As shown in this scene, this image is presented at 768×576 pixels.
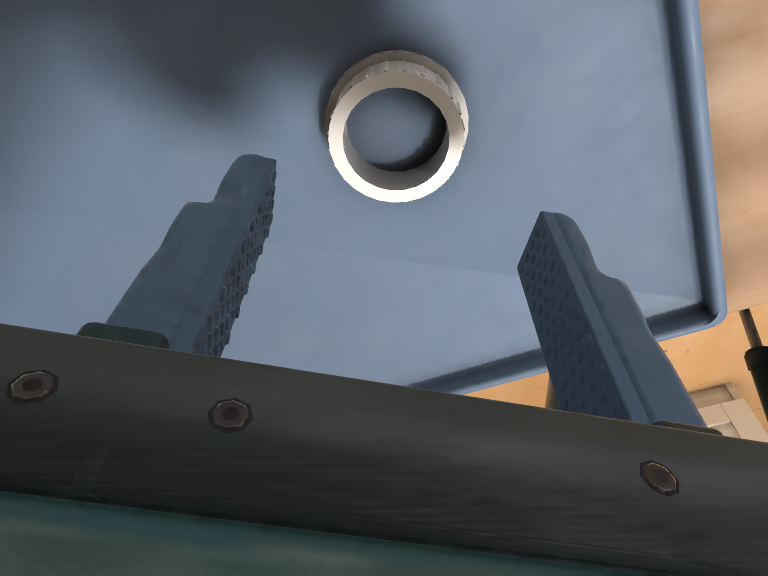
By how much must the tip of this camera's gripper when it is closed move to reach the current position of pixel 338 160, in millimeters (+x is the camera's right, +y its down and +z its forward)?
(-23, -28, 54)

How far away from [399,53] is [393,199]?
0.05 meters

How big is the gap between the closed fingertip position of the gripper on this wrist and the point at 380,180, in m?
0.07

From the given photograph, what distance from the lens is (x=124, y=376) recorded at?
6.1cm

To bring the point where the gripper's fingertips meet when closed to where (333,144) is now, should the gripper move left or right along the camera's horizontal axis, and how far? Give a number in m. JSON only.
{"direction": "left", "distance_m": 0.024}

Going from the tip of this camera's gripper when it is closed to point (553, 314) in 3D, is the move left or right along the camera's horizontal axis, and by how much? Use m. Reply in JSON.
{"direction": "right", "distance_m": 0.034}

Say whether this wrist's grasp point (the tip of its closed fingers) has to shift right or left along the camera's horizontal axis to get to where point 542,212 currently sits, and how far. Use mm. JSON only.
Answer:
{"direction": "right", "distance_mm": 38}

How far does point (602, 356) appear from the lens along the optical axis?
103 millimetres

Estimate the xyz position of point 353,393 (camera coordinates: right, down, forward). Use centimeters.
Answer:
(-0.4, 1.3, 6.5)

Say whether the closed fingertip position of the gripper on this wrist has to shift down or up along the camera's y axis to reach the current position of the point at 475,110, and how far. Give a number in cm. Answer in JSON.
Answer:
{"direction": "up", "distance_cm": 4.9}

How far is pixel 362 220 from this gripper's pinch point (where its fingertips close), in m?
0.09

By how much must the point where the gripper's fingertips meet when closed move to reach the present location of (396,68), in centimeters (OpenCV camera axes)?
(-0.1, -5.6, 3.7)

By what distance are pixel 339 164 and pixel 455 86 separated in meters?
0.05

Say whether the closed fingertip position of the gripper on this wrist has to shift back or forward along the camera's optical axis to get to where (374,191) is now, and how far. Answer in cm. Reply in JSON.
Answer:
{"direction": "forward", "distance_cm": 6.1}

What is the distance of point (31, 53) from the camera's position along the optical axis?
0.663ft

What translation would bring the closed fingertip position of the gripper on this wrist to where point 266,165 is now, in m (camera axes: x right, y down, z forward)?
(-0.035, -0.011, -0.014)

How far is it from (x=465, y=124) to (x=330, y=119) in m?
0.05

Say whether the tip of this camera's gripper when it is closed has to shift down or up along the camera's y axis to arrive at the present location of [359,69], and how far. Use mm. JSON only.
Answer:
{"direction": "up", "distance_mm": 60}

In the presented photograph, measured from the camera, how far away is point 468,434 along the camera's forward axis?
2.51 inches

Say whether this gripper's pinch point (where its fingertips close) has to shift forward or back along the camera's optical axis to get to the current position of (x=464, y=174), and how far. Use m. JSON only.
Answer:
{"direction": "forward", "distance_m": 0.074}
